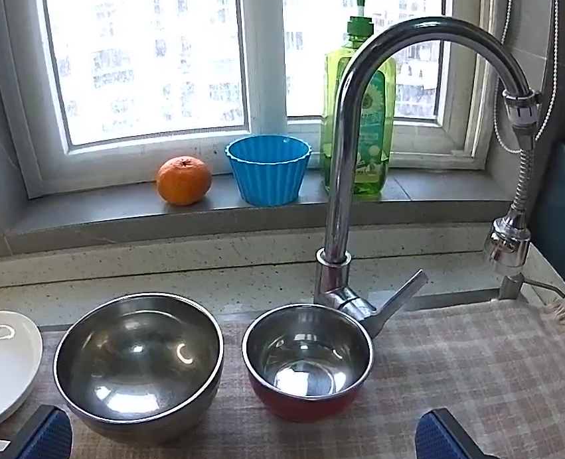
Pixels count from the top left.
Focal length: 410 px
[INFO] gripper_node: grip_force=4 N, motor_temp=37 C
Prompt: Now determine: the surface at <196, 189> or the surface at <120, 422>, which is farther from the camera? Tell me briefly.
Response: I think the surface at <196, 189>.

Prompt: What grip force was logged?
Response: 4 N

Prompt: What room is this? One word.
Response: Kitchen

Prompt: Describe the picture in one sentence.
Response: Two metal bowls sit on a checked cloth by a chrome tap, with an orange fruit, a blue fluted cup and a green bottle on the windowsill behind.

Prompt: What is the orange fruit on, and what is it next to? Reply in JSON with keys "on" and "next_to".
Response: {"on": "windowsill", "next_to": "blue fluted cup"}

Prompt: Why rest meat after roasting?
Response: So it keeps its juices

